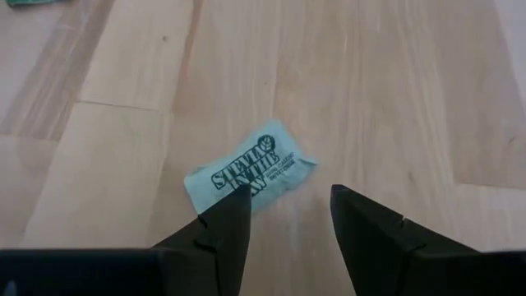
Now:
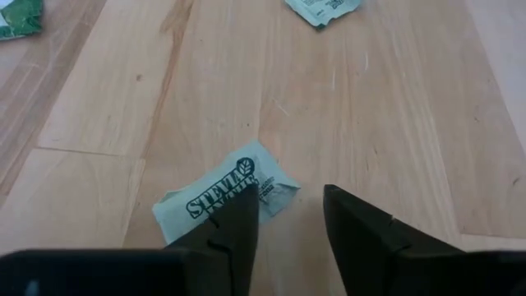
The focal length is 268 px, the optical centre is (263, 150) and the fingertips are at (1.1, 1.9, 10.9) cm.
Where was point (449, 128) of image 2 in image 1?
[453, 90]
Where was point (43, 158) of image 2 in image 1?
[85, 111]
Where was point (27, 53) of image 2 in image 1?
[62, 16]
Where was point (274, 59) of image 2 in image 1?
[289, 22]
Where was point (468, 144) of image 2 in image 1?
[470, 105]
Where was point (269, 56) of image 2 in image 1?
[285, 18]
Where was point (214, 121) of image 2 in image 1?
[235, 81]
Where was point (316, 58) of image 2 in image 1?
[329, 20]
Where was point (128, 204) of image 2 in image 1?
[161, 157]
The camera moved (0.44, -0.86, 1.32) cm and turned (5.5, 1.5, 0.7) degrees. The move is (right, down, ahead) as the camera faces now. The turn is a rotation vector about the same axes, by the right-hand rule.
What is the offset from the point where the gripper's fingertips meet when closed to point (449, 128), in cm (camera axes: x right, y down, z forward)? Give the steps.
In image 1: (453, 90)
Lens distortion: small
With the camera's turn undone = (453, 90) rotated by (-5.5, -1.5, -0.7) degrees = (439, 115)
Disparity in y = 115 - 128 = -13 px
Pixels from centre = 115 - 150 = -35 px
Depth = (focal length · move down - pixels from centre · move ahead) / disparity = (268 · (-0.86) - (-35) · 1.32) / (-13) = (-230.48 - (-46.2)) / (-13) = -184.28 / (-13) = 14.2 cm
Right of the camera = (x - centre x) · depth / focal length = (449 - 263) · 14.2 / 268 = 9.9 cm
Down from the camera = (y - centre y) · depth / focal length = (128 - 150) · 14.2 / 268 = -1.2 cm
From the fingertips = (right, down, depth) - fingertips = (9.9, -1.2, 14.2) - (1.1, 1.9, 10.9) = (8.8, -3.1, 3.3) cm
Between the fingers? no
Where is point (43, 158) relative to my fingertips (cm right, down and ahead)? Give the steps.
In image 1: (85, 111)
Lens distortion: small
With the camera's turn undone = (85, 111) rotated by (-5.5, -1.5, -0.7) degrees = (76, 139)
Disparity in x = 76 - 43 = 33 px
Pixels from centre = 76 - 263 = -187 px
Depth = (focal length · move right - pixels from centre · move ahead) / disparity = (268 · 0.44 - (-187) · 1.32) / 33 = (117.92 - (-246.84)) / 33 = 364.76 / 33 = 11.1 cm
Right of the camera = (x - centre x) · depth / focal length = (43 - 263) · 11.1 / 268 = -9.1 cm
Down from the camera = (y - centre y) · depth / focal length = (158 - 150) · 11.1 / 268 = 0.3 cm
From the fingertips = (right, down, depth) - fingertips = (-9.1, 0.3, 11.1) - (1.1, 1.9, 10.9) = (-10.2, -1.6, 0.2) cm
Between the fingers? no
